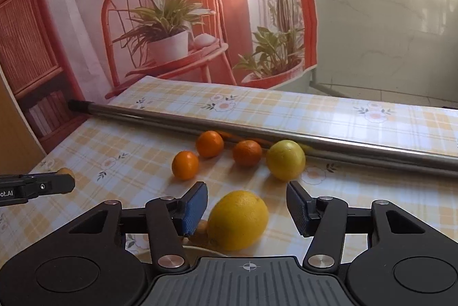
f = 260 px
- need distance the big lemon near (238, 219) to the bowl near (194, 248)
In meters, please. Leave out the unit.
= 0.051
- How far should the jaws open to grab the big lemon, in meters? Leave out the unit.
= 0.053
